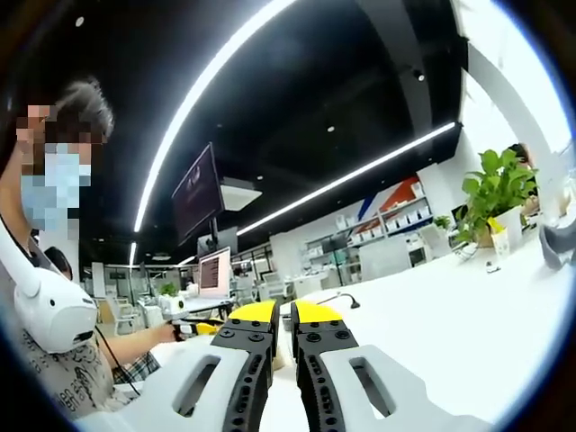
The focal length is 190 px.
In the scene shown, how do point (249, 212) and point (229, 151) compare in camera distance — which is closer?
point (229, 151)

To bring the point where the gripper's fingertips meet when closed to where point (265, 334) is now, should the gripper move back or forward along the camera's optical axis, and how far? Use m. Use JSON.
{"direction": "back", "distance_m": 0.059}

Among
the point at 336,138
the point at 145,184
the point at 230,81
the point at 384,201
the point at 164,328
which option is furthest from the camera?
the point at 384,201

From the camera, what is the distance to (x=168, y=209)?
3.817 metres

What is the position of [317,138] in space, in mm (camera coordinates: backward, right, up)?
(-3082, 548, 1336)

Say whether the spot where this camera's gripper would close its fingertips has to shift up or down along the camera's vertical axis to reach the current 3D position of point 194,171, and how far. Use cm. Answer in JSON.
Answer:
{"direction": "up", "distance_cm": 29.0}

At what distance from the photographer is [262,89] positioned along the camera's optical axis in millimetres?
1983

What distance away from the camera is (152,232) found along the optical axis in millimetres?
4417

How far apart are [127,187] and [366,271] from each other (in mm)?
4073

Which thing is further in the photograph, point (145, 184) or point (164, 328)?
point (145, 184)

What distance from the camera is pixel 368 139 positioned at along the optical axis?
3.313 m

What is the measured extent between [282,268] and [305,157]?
144.60 inches

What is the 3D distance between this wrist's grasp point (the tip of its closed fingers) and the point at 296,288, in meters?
3.775

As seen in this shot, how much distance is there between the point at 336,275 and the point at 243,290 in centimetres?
252.6

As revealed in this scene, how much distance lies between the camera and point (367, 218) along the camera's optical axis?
5.266 meters

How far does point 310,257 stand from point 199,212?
5115 mm

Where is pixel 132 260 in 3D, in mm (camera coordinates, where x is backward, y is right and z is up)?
(-4979, -5422, -1616)

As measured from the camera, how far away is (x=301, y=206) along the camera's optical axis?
5.427 metres

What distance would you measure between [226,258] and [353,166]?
396.5cm

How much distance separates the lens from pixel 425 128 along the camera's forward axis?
2.973m

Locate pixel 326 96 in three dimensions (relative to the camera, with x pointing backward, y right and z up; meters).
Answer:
(-2.250, 0.569, 1.659)

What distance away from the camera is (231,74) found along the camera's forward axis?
65.70 inches

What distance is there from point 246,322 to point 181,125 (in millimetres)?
2201

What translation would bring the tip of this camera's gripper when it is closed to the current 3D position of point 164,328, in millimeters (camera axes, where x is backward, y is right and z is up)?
(-255, -354, -267)

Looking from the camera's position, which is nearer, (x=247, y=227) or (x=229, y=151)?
(x=229, y=151)

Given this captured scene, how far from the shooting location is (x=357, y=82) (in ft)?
6.638

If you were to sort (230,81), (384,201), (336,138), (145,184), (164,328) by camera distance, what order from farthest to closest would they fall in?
(384,201)
(336,138)
(145,184)
(230,81)
(164,328)
